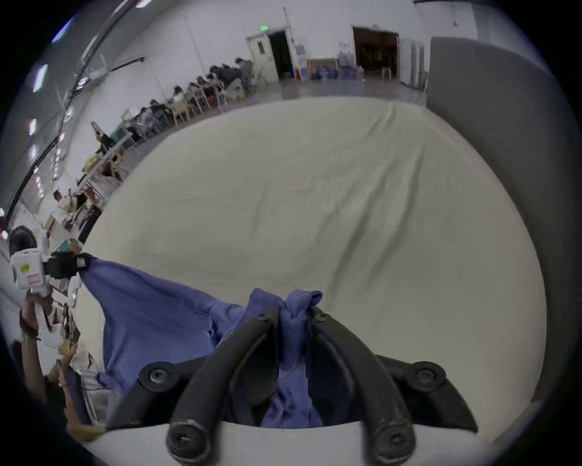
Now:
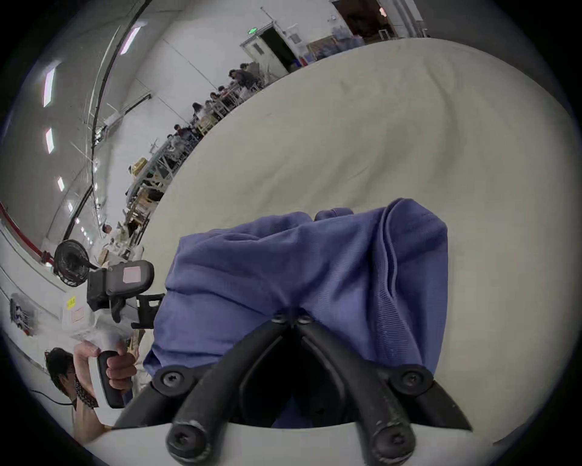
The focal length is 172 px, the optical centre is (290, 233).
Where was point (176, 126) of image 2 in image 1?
[153, 101]
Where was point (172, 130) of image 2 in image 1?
[147, 103]
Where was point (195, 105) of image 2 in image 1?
[176, 88]
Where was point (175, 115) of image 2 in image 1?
[159, 87]
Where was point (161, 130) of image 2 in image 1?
[139, 99]
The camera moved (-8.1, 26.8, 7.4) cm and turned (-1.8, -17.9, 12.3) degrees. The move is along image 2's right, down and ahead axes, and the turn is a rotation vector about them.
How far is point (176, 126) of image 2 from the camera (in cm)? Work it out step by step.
Match in image 1: (153, 101)
Lens distortion: too large to triangulate
Estimated depth ≈ 422.1 cm
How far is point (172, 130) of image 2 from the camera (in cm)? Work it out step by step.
Match in image 1: (147, 103)
Lens distortion: too large to triangulate
Estimated depth ≈ 632.7 cm
